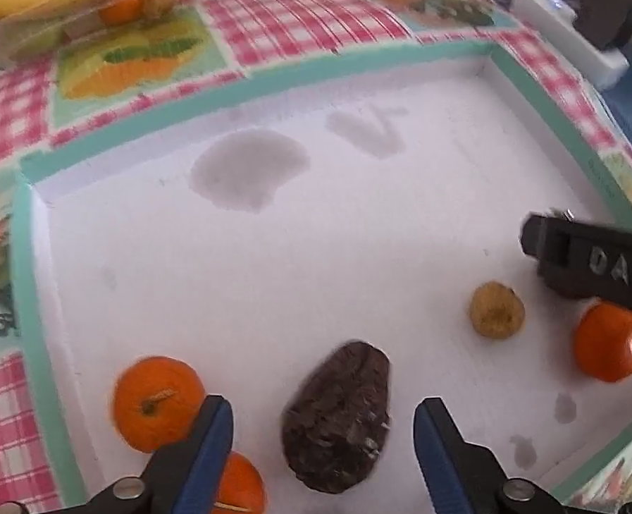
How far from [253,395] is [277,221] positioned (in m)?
0.081

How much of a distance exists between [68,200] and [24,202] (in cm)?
2.9

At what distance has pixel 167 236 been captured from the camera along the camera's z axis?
0.196m

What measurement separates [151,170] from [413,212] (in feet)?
0.448

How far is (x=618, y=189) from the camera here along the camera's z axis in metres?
0.200

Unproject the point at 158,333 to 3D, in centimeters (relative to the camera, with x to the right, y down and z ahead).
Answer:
(-6.8, 3.2, 17.5)

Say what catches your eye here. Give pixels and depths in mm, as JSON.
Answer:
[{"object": "white shallow tray", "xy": [311, 233], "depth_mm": 202}, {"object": "small tan fruit", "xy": [497, 311], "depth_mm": 170}, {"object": "dark wrinkled avocado", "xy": [338, 428], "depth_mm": 132}]

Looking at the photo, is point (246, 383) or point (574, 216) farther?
point (574, 216)

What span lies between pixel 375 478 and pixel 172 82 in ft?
0.793

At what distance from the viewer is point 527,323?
189 mm

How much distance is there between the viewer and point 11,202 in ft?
0.668

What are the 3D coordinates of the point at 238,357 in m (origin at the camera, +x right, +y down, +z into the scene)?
(-0.032, 0.041, 0.173)

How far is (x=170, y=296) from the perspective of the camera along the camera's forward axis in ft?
0.601

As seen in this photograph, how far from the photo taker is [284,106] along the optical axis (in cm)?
23.0

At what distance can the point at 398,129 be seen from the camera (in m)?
0.236

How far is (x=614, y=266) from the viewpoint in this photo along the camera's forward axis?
0.328 feet

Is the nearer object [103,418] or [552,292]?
[103,418]

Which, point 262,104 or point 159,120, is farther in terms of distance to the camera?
point 262,104
